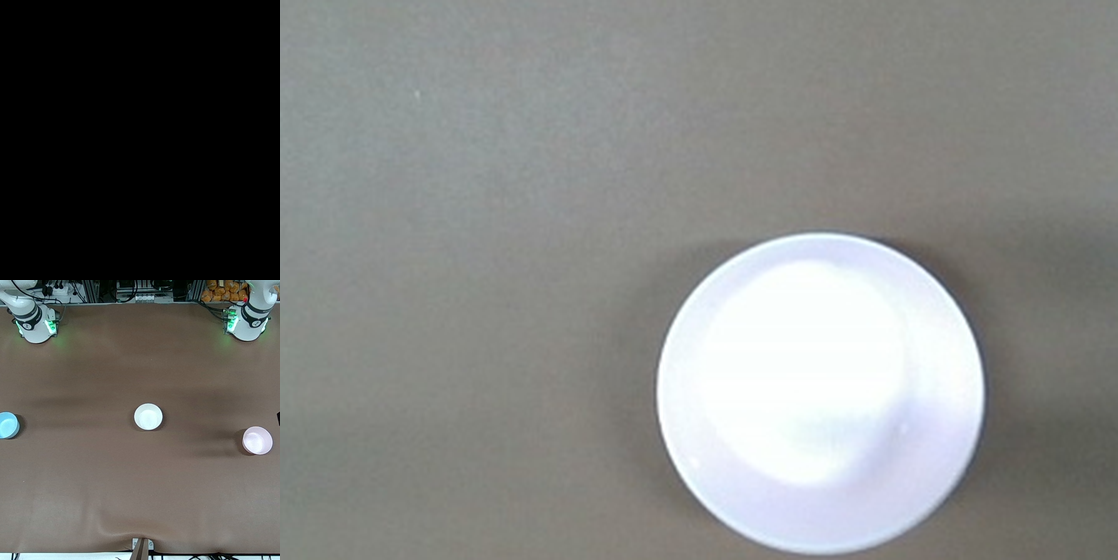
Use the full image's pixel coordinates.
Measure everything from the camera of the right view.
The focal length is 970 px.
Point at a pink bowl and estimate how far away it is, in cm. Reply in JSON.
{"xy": [820, 393], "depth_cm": 39.1}
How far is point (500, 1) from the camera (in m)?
0.385
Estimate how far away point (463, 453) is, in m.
0.407
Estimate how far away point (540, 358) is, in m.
0.402
